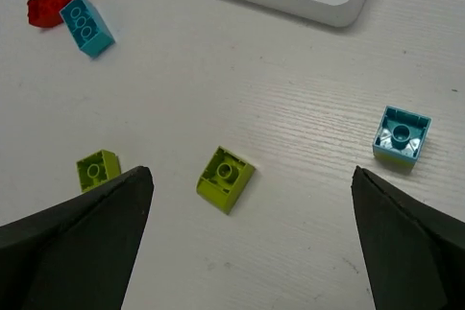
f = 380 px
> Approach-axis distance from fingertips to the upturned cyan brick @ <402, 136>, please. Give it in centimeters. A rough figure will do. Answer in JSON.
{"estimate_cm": 9}
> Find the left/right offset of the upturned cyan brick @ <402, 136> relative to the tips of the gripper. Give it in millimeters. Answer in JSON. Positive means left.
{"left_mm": -104}
